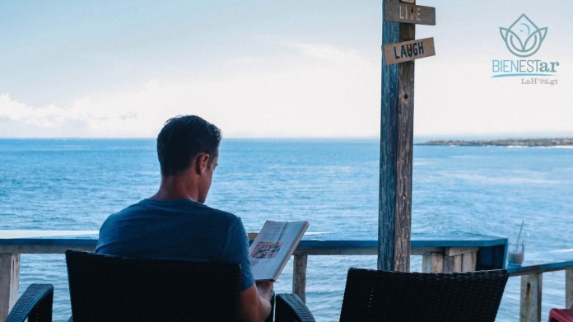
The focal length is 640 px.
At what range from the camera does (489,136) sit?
216 feet

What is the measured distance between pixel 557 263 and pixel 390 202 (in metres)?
1.03

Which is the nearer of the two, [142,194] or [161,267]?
[161,267]

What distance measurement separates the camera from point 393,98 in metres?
2.24

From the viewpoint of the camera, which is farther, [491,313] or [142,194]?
[142,194]

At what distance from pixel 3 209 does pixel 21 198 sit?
163 inches

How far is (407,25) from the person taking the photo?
2.25 m

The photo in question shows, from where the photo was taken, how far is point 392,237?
228 centimetres

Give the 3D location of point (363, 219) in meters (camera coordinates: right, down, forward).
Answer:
(3.88, 2.94, 32.03)

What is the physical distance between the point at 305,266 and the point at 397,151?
0.61m

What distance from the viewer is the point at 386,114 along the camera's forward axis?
7.46ft

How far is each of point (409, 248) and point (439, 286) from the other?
0.81m

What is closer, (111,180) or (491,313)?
(491,313)

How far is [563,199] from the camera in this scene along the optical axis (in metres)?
42.0

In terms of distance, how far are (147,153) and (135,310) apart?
3057 inches

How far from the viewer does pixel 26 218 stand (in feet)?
102

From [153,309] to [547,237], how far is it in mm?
29636

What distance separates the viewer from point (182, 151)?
1.62 meters

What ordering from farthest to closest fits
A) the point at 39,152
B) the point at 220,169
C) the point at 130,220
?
the point at 39,152, the point at 220,169, the point at 130,220

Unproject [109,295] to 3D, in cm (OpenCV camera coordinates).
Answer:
(-39, 29, 139)

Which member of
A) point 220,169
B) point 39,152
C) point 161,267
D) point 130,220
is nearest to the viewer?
point 161,267

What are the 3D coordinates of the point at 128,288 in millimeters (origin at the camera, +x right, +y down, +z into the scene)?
(-341, 275, 1369)

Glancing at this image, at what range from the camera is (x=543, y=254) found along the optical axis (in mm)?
3041
